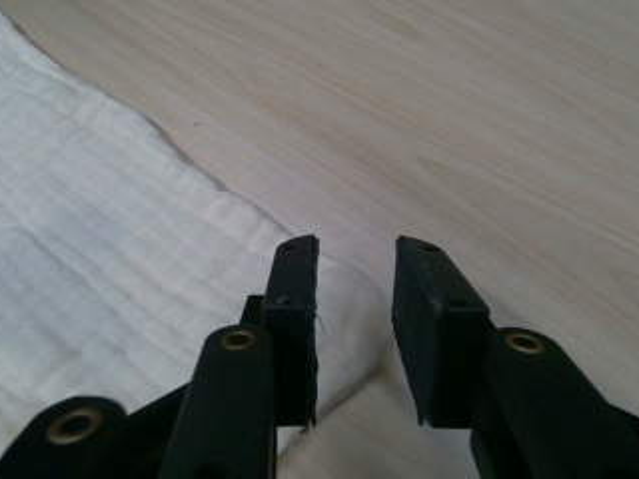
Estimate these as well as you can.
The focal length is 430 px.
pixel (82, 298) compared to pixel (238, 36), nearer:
Pixel (82, 298).
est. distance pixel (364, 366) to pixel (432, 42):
14.0 centimeters.
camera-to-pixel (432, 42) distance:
18.7 centimeters.
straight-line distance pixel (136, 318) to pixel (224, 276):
3.1 centimeters.
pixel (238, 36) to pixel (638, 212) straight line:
17.3 centimeters.
